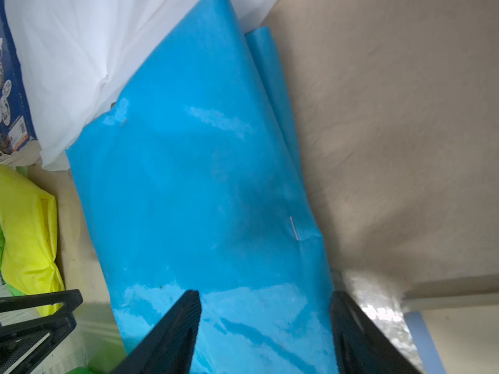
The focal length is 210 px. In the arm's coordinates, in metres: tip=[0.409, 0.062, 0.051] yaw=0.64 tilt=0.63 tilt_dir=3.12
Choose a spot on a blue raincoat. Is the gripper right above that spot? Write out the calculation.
Blue raincoat: at (196, 194)
Where the gripper would land: (281, 288)
Gap right in the image ~ -0.054 m
Gap up in the image ~ 0.043 m
Image right, in the arm's axes = (cos(yaw), sin(yaw)) = (cos(0.64), sin(0.64)) = (0.802, 0.597)
Image up, in the arm's axes = (-sin(yaw), cos(yaw)) = (-0.597, 0.802)
Move = gap right * image right + gap up * image up = -0.054 * (0.802, 0.597) + 0.043 * (-0.597, 0.802) = (-0.069, 0.002) m
New position = tip + move = (0.409, 0.062) + (-0.069, 0.002) = (0.340, 0.064) m
Length of the move = sqrt((-0.069)**2 + 0.002**2) = 0.069 m
Lined up (within 0.02 m)? 0.069 >= 0.02, so no
